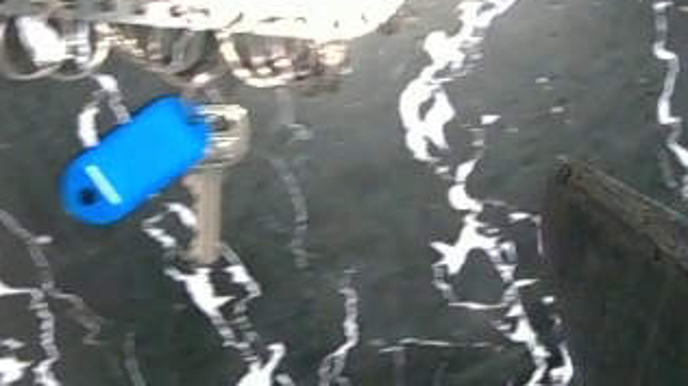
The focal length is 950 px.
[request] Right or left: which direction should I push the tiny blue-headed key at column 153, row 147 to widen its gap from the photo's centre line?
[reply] left
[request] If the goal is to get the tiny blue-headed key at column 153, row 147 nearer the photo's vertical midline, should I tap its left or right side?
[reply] left
